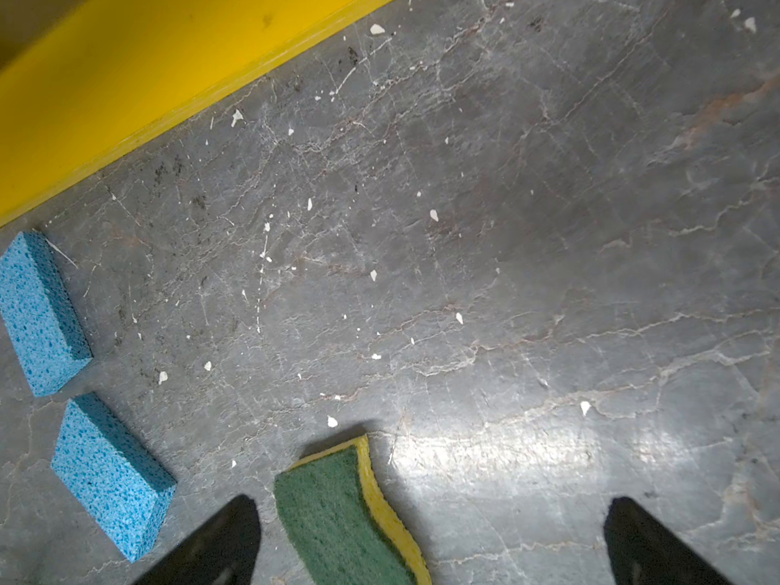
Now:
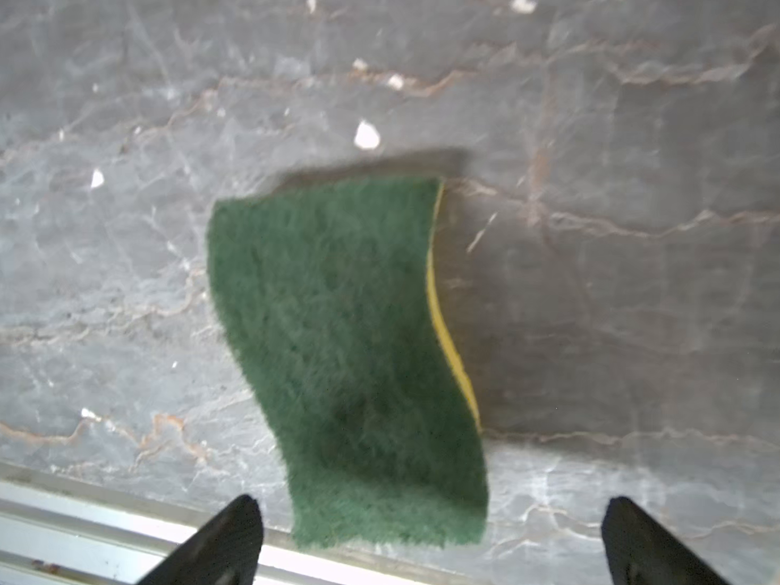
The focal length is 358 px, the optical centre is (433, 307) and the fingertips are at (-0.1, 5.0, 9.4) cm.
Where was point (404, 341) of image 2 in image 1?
[356, 527]
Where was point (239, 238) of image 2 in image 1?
[285, 490]
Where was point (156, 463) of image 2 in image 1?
out of view
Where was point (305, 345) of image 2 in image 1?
[319, 535]
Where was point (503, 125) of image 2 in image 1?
[385, 405]
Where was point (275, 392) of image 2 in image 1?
[312, 562]
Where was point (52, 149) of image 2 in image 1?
[216, 454]
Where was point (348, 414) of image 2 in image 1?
[344, 568]
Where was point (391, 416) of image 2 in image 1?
[362, 567]
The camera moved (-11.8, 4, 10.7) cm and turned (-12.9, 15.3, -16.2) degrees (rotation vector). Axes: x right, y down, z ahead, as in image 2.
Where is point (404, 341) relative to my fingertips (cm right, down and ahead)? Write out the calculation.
Match in image 1: (356, 527)
Lens distortion: small
With the camera's turn undone = (356, 527) rotated by (12.9, -15.3, 16.2) degrees = (211, 404)
Disparity in x = 211 - 404 = -193 px
Pixels from centre = 211 - 433 = -222 px
Depth = (focal length * move right - pixels from centre * move ahead) / disparity = (358 * (-11.8) - (-222) * 10.7) / (-193) = (-4224.4 - (-2375.4)) / (-193) = -1849 / (-193) = 9.6 cm
Right of the camera = (x - centre x) * depth / focal length = (404 - 433) * 9.6 / 358 = -0.8 cm
Down from the camera = (y - centre y) * depth / focal length = (341 - 307) * 9.6 / 358 = 0.9 cm
From the fingertips = (right, down, depth) - fingertips = (-0.8, 0.9, 9.6) - (-0.1, 5.0, 9.4) = (-0.7, -4.1, 0.2) cm
Between the fingers? no
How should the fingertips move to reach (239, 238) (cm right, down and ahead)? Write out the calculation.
Match in image 1: (285, 490)
Lens distortion: small, but non-square pixels can throw off triangulation
Depth ~ 10.3 cm
Right of the camera = (x - centre x) * depth / focal length = (239 - 433) * 10.3 / 358 = -5.6 cm
Down from the camera = (y - centre y) * depth / focal length = (238 - 307) * 10.3 / 358 = -2.0 cm
From the fingertips = (right, down, depth) - fingertips = (-5.6, -2.0, 10.3) - (-0.1, 5.0, 9.4) = (-5.5, -7.0, 0.9) cm
Between the fingers? no
